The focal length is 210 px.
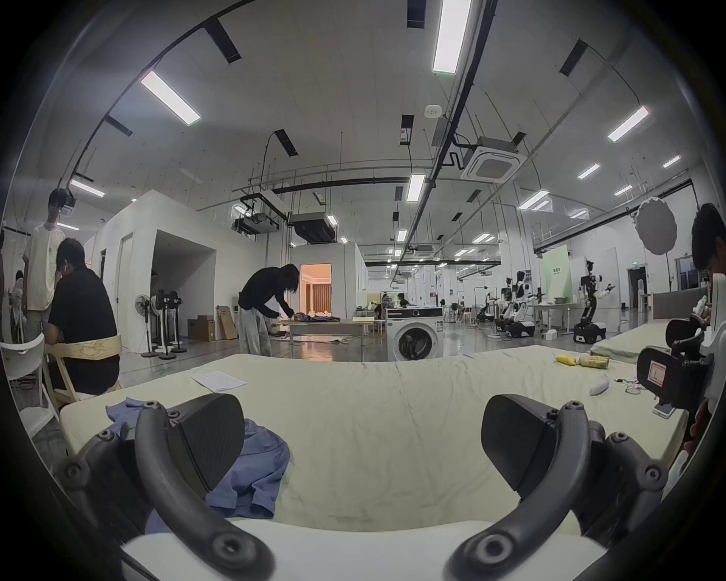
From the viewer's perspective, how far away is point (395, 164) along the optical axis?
19.531 feet

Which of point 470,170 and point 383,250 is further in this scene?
point 383,250

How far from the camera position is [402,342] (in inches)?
86.35

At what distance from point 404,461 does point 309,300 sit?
7.485 m

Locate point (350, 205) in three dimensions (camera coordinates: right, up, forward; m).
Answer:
(-0.577, 3.673, 8.774)

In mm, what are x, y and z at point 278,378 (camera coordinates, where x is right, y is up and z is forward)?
(-364, -373, 821)

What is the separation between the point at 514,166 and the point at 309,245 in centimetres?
653.4

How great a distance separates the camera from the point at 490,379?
2.315 feet

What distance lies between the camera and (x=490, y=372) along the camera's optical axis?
2.557 ft

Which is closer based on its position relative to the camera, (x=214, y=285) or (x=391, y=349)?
(x=391, y=349)

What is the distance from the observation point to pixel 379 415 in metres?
0.537

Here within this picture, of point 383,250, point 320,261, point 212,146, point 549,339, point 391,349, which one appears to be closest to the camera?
point 391,349

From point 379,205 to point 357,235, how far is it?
5.350 ft

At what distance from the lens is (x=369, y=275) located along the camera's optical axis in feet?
28.088

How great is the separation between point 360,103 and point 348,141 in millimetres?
1384

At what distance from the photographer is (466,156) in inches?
125.41

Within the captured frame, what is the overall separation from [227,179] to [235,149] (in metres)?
1.712

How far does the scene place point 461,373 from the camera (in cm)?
82.4

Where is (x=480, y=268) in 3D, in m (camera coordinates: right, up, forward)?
(4.795, 0.936, 7.987)

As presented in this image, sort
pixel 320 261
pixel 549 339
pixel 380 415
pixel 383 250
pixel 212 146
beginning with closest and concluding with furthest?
1. pixel 380 415
2. pixel 549 339
3. pixel 212 146
4. pixel 320 261
5. pixel 383 250

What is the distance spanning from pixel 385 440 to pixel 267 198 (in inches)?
204.74

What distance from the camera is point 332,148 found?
524.7 cm

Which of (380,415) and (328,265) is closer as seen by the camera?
(380,415)
